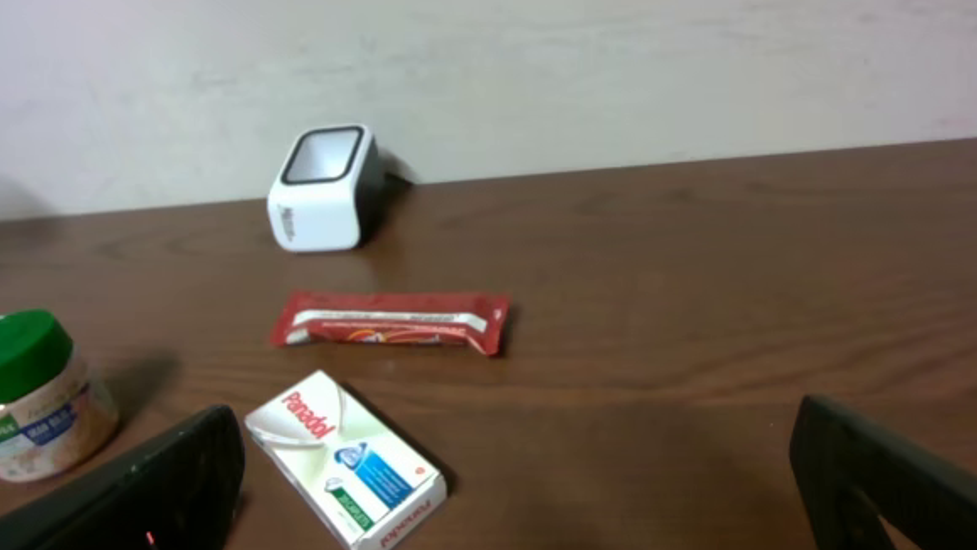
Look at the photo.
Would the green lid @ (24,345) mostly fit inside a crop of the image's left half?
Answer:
yes
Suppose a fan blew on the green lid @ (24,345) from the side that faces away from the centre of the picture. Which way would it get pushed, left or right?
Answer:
right
